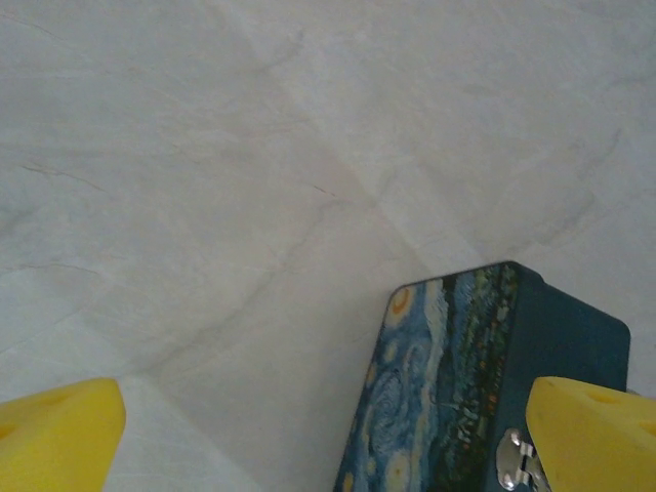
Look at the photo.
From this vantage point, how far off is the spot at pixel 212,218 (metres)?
0.278 m
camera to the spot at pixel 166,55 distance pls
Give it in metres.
0.295 m
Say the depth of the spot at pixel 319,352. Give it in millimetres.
279 mm
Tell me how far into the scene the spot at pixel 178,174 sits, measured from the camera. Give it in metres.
0.278 m
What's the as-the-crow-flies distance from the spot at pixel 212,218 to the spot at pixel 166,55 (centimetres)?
12.9 cm
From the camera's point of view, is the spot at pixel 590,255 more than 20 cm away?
yes
